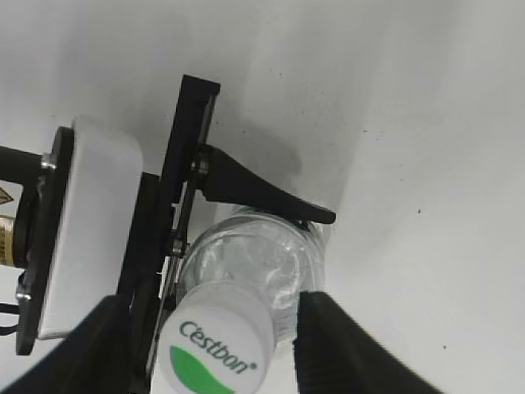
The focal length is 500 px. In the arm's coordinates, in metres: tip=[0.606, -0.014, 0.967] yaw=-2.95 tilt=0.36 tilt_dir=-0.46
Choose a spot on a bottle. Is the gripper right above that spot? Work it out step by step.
Bottle: pixel (245, 270)
Where the gripper would land: (227, 313)
Offset right in the image ≈ -0.009 m, after correcting for the viewing angle (in raw pixels, the point is right of the landing spot)
Offset up in the image ≈ -0.008 m, after correcting for the viewing angle (in raw pixels, the point is above the landing spot)
Image right, in the arm's axes = (cos(yaw), sin(yaw)) = (cos(-2.95), sin(-2.95)) = (-0.982, -0.190)
Image up, in the arm's axes = (-sin(yaw), cos(yaw)) = (0.190, -0.982)
Move = offset right × image right + offset up × image up = -0.009 × (-0.982, -0.190) + (-0.008) × (0.190, -0.982) = (0.007, 0.010) m
Target = tip + move = (0.606, -0.014) + (0.007, 0.010) = (0.613, -0.004) m
Distance to move = √(0.007² + 0.010²) = 0.012 m
Lined up (within 0.02 m)? 0.012 < 0.02, so yes
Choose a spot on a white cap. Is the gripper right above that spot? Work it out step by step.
White cap: pixel (216, 341)
Where the gripper would land: (227, 313)
Offset right in the image ≈ -0.002 m
Offset up in the image ≈ -0.007 m
Image right, in the arm's axes = (cos(yaw), sin(yaw)) = (cos(-2.95), sin(-2.95)) = (-0.982, -0.190)
Image up, in the arm's axes = (-sin(yaw), cos(yaw)) = (0.190, -0.982)
Move = offset right × image right + offset up × image up = -0.002 × (-0.982, -0.190) + (-0.007) × (0.190, -0.982) = (0.001, 0.007) m
Target = tip + move = (0.606, -0.014) + (0.001, 0.007) = (0.607, -0.007) m
Distance to move = √(0.001² + 0.007²) = 0.007 m
Lined up (within 0.02 m)? 0.007 < 0.02, so yes
